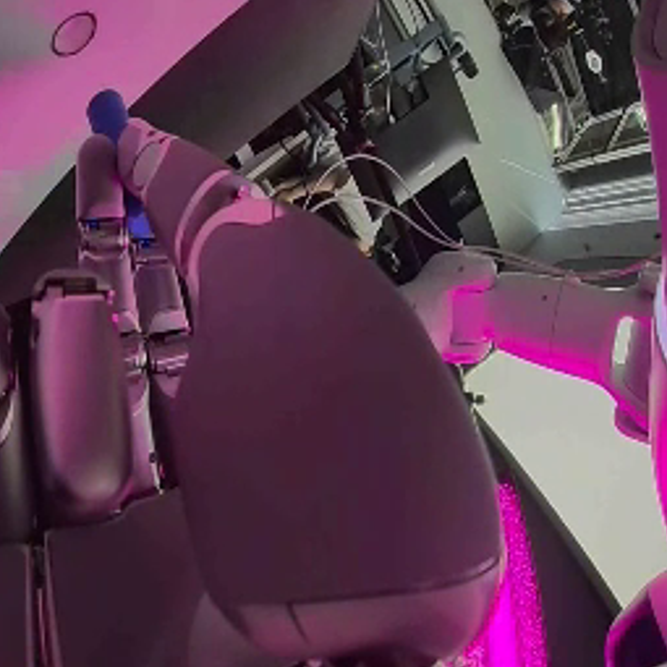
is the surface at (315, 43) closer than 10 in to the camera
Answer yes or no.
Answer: No
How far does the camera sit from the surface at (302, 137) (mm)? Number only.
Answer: 1515
